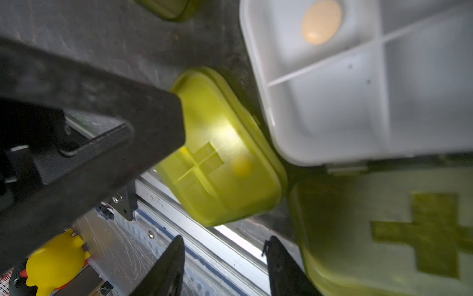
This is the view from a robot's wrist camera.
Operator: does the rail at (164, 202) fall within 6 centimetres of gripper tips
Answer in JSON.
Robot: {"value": false}
